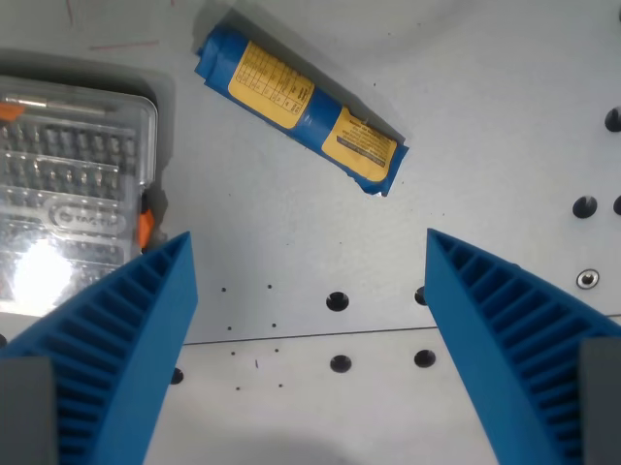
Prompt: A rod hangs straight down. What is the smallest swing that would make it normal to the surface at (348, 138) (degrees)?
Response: approx. 8°

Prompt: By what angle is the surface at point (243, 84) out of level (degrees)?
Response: approx. 17°

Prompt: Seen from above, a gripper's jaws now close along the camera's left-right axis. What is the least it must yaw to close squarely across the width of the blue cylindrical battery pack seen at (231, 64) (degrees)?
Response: approx. 55°

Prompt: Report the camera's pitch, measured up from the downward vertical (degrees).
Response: approx. 24°

